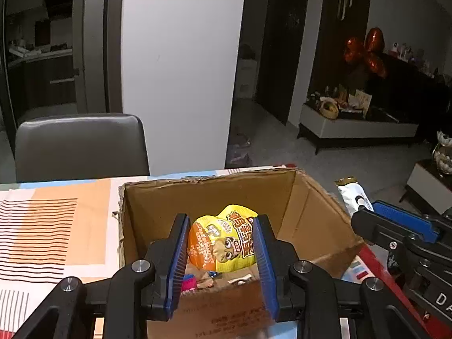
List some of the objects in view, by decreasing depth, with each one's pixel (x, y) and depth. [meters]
- red balloon: [351, 58]; 2.087 m
- red balloon: [374, 40]; 2.050 m
- red balloon: [353, 44]; 2.009 m
- red balloon: [373, 61]; 1.984 m
- dark leather chair: [88, 146]; 0.528 m

